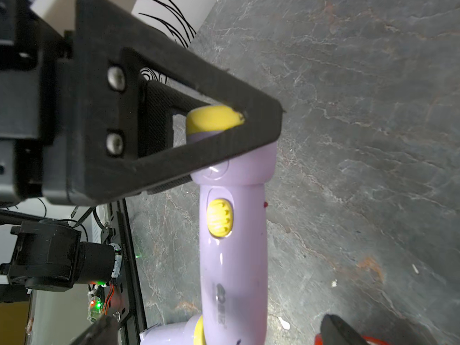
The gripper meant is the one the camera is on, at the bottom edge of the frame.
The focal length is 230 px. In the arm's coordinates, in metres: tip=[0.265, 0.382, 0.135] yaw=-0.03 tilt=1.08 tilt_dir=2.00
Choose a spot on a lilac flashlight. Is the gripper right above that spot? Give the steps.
Lilac flashlight: at (233, 257)
Spot straight below the gripper: (258, 325)
Gap right in the picture ≈ 0.001 m
Gap up in the picture ≈ 0.027 m
Picture right, in the arm's axes = (cos(yaw), sin(yaw)) = (cos(-0.03), sin(-0.03)) = (1.000, -0.030)
Picture up, in the arm's axes = (-sin(yaw), cos(yaw)) = (0.030, 1.000)
Move = gap right · picture right + gap up · picture up = 0.001 · (1.000, -0.030) + 0.027 · (0.030, 1.000) = (0.002, 0.027) m
Goal = tip + move = (0.265, 0.382) + (0.002, 0.027) = (0.267, 0.409) m
Distance to move = √(0.002² + 0.027²) = 0.027 m
Lined up (within 0.02 m)? 0.027 ≥ 0.02, so no
